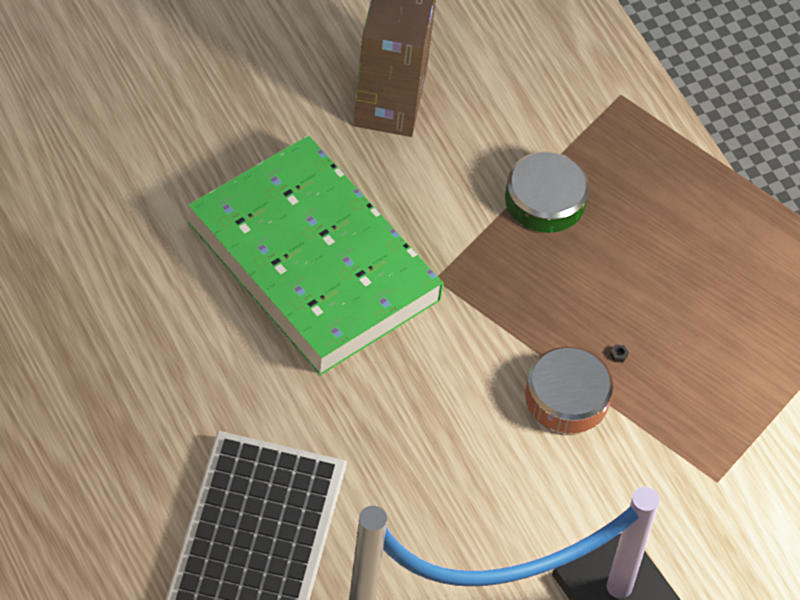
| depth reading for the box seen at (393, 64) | 9.4 ft |
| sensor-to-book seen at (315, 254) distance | 9.3 ft |
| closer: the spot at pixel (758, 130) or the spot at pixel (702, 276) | The spot at pixel (702, 276) |
